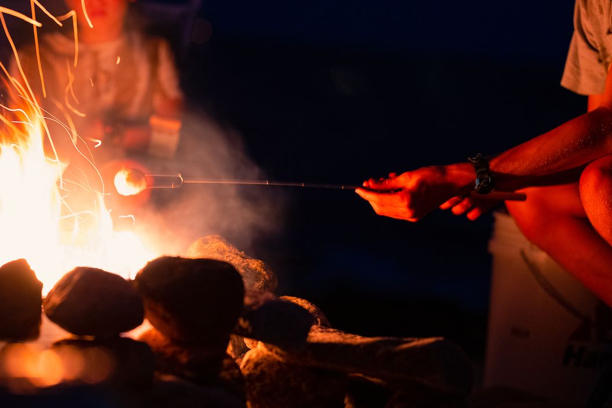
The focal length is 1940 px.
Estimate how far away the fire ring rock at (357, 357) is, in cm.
221.6
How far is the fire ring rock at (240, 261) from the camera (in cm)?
246.9
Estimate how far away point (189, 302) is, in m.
2.205
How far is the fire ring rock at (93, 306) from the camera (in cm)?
219.1
